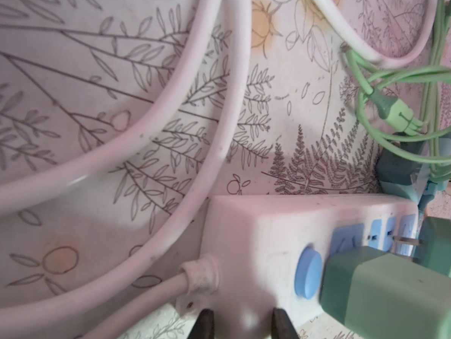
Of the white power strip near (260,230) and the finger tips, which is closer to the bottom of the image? the finger tips
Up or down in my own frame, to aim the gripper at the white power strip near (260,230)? up
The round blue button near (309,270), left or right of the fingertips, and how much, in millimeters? right: 25 mm
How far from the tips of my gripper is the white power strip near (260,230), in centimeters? approximately 3 cm
